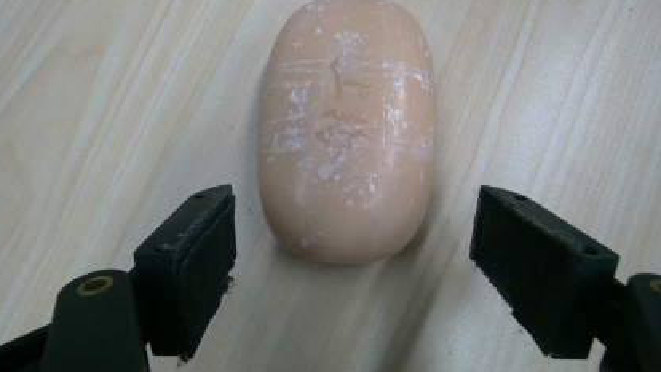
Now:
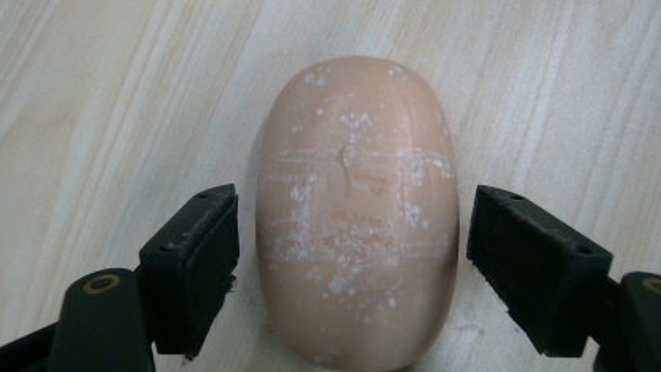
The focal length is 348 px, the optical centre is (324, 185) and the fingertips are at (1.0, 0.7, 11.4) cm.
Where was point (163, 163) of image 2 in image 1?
[179, 90]
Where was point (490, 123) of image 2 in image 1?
[471, 64]
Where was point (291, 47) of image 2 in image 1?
out of view
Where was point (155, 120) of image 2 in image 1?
[175, 53]
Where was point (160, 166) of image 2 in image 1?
[176, 92]
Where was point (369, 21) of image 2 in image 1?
out of view
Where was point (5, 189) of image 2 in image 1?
[38, 108]
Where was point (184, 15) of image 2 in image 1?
out of view
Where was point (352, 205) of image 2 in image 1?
[341, 105]
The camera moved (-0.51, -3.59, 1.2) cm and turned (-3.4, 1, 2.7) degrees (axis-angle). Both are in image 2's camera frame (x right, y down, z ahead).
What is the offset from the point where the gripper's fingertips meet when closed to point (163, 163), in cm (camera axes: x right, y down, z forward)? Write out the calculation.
Same point in image 1: (179, 90)
Lens distortion: small
Corrected for the turn = (179, 90) rotated by (3.4, -1, -2.7) degrees = (164, 74)
Parallax in y = 74 - 163 = -89 px
Pixels from centre = 74 - 185 = -111 px
Depth = (focal length · move down - pixels from centre · move ahead) / parallax = (348 · (-3.59) - (-111) · 1.2) / (-89) = (-1249.32 - (-133.2)) / (-89) = -1116.12 / (-89) = 12.5 cm
Right of the camera = (x - centre x) · depth / focal length = (163 - 324) · 12.5 / 348 = -5.8 cm
Down from the camera = (y - centre y) · depth / focal length = (163 - 185) · 12.5 / 348 = -0.8 cm
From the fingertips = (right, down, depth) - fingertips = (-5.8, -0.8, 12.5) - (1.0, 0.7, 11.4) = (-6.8, -1.5, 1.1) cm
Between the fingers? no
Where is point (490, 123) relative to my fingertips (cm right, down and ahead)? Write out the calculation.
Same point in image 1: (471, 64)
Lens distortion: small
Corrected for the turn = (471, 64) rotated by (3.4, -1, -2.7) degrees = (461, 34)
Parallax in y = 34 - 123 = -89 px
Pixels from centre = 34 - 185 = -151 px
Depth = (focal length · move down - pixels from centre · move ahead) / parallax = (348 · (-3.59) - (-151) · 1.2) / (-89) = (-1249.32 - (-181.2)) / (-89) = -1068.12 / (-89) = 12.0 cm
Right of the camera = (x - centre x) · depth / focal length = (490 - 324) · 12.0 / 348 = 5.7 cm
Down from the camera = (y - centre y) · depth / focal length = (123 - 185) · 12.0 / 348 = -2.1 cm
From the fingertips = (right, down, depth) - fingertips = (5.7, -2.1, 12.0) - (1.0, 0.7, 11.4) = (4.7, -2.8, 0.6) cm
Between the fingers? no
